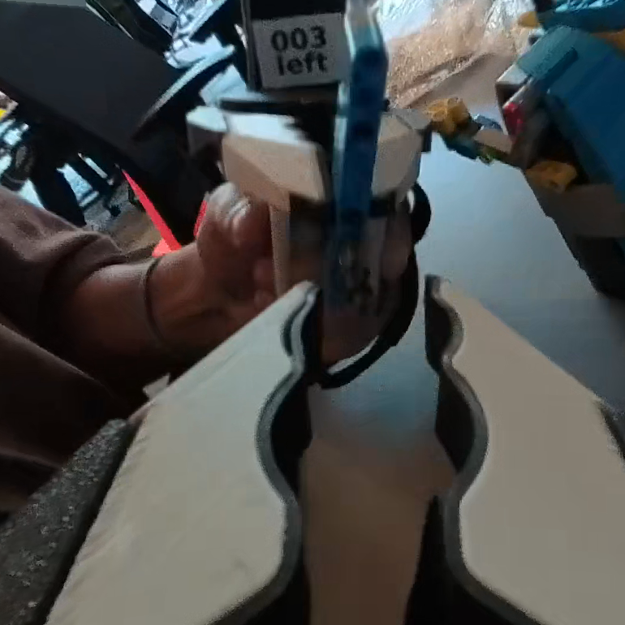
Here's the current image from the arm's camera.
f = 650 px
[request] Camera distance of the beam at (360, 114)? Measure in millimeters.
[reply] 142 mm
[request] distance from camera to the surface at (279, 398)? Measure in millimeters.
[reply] 98 mm
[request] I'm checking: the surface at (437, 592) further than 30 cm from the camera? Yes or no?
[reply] no
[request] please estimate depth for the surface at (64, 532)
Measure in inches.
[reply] 3.1 in
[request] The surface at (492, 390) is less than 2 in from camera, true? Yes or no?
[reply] no
